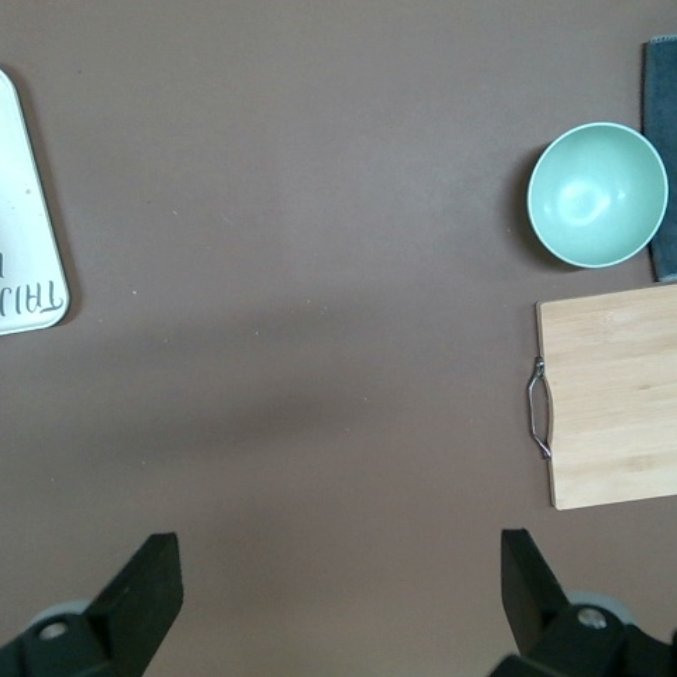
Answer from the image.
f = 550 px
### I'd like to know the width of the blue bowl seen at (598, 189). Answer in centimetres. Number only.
12.9

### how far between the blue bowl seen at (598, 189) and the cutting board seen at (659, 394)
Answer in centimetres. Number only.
23.0

